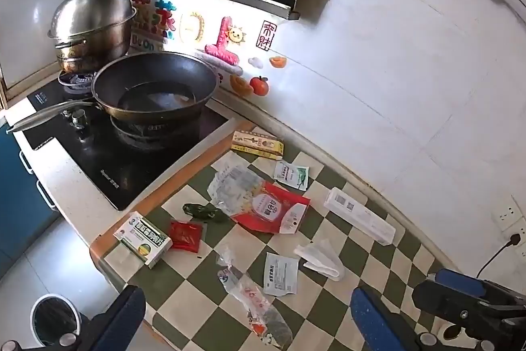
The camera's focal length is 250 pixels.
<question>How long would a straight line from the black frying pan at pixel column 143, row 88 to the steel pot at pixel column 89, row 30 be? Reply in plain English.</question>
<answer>Going straight from the black frying pan at pixel column 143, row 88 to the steel pot at pixel column 89, row 30 covers 27.3 cm.</answer>
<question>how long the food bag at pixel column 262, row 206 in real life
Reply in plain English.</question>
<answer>Along its longest axis, the food bag at pixel column 262, row 206 measures 21.3 cm.</answer>
